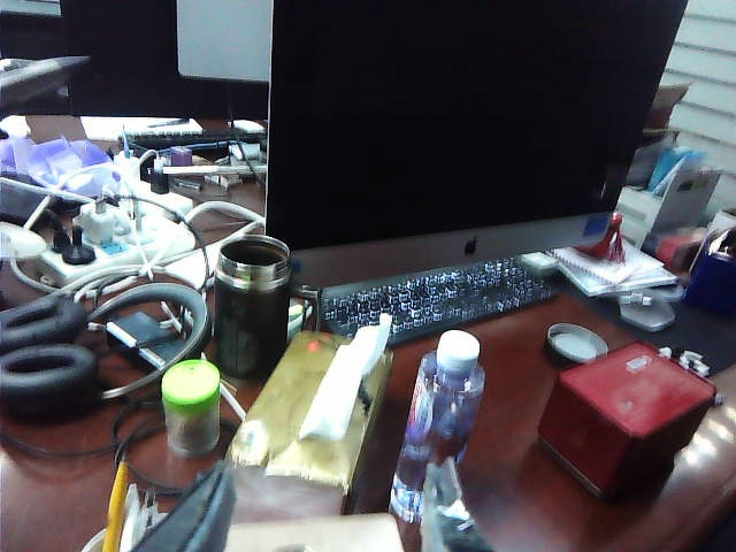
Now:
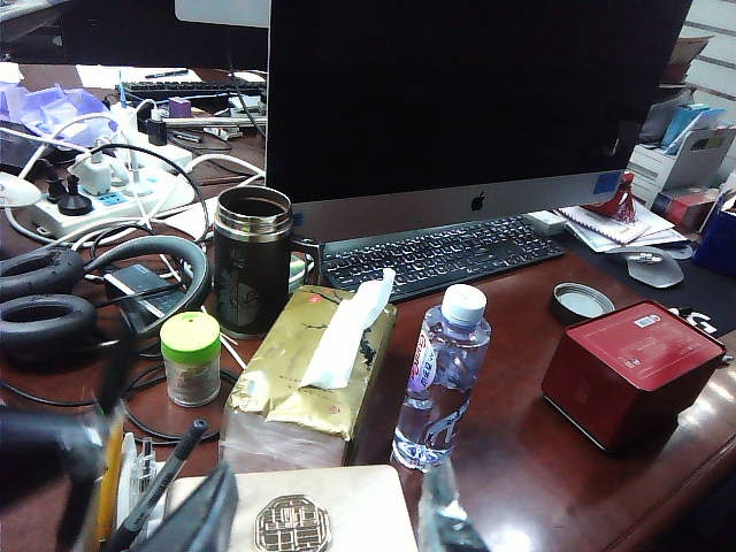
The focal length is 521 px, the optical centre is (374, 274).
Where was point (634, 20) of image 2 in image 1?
[615, 73]
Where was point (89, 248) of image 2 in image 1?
[91, 298]
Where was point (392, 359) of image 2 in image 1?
[390, 405]
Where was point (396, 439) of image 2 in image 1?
[394, 487]
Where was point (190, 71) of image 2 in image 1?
[191, 120]
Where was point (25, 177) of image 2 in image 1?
[30, 228]
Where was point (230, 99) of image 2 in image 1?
[230, 147]
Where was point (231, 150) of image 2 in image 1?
[231, 196]
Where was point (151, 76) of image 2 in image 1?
[153, 126]
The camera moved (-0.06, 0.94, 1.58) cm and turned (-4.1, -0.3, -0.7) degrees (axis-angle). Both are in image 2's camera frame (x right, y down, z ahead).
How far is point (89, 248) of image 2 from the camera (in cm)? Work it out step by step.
Same point in image 1: (91, 298)
Lens distortion: small
Corrected for the turn = (91, 298) rotated by (4.1, 0.3, 0.7) degrees = (95, 257)
Disparity in y = 257 - 248 = 9 px, too small to triangulate
Depth ≈ 68.7 cm
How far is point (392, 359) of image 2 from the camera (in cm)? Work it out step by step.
Same point in image 1: (390, 405)
Lens distortion: small
Corrected for the turn = (390, 405) rotated by (4.1, 0.3, 0.7) degrees = (391, 366)
Disparity in y = 366 - 359 = 7 px, too small to triangulate
Depth ≈ 60.4 cm
